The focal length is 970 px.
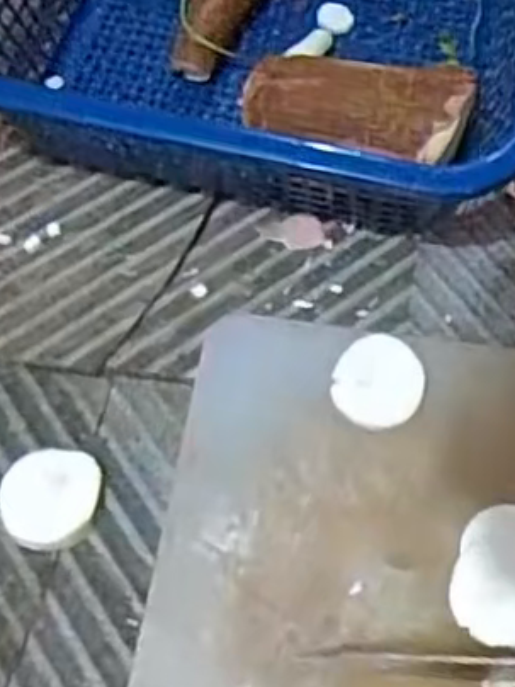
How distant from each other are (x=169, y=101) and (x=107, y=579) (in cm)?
21.8

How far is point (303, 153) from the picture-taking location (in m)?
0.358

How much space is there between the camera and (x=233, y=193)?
0.442 m

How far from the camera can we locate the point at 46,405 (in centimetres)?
41.2

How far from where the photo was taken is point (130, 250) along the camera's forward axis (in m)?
0.437

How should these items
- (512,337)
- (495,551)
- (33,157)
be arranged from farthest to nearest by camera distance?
(33,157)
(512,337)
(495,551)

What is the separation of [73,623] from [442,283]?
7.80 inches

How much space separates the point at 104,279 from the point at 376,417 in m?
0.134

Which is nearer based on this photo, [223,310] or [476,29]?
[223,310]

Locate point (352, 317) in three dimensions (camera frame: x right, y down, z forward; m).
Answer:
(0.042, -0.012, 0.421)

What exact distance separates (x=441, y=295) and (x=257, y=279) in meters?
0.081

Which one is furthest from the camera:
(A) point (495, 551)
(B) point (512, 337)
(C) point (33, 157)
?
(C) point (33, 157)

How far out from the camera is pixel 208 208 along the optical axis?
442 millimetres

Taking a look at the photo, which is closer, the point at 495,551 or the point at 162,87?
the point at 495,551

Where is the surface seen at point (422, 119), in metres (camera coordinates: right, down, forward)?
(0.068, -0.092, 0.387)

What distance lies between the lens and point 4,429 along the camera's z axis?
408 millimetres

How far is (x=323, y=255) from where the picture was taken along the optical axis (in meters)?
0.432

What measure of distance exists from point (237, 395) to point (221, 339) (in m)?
0.027

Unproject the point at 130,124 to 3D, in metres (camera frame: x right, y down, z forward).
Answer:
(-0.048, -0.083, 0.366)

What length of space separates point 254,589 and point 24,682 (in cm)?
8.5

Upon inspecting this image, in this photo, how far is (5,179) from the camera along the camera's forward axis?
0.454 m

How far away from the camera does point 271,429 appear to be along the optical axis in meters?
0.395
